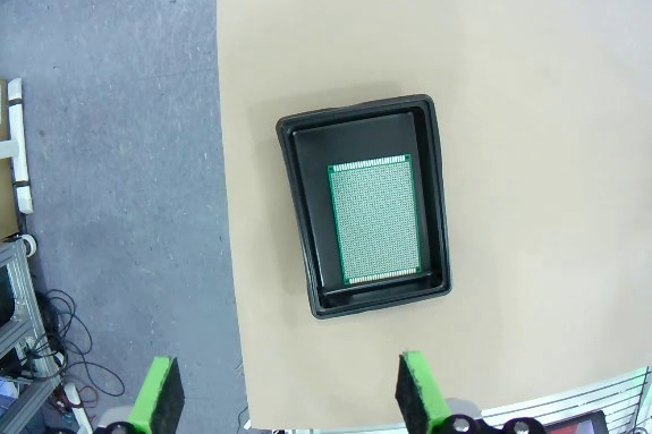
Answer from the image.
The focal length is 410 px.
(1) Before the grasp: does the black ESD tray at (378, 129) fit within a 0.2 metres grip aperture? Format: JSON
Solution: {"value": true}
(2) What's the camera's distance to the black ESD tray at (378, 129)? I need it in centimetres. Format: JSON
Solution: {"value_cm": 36.0}
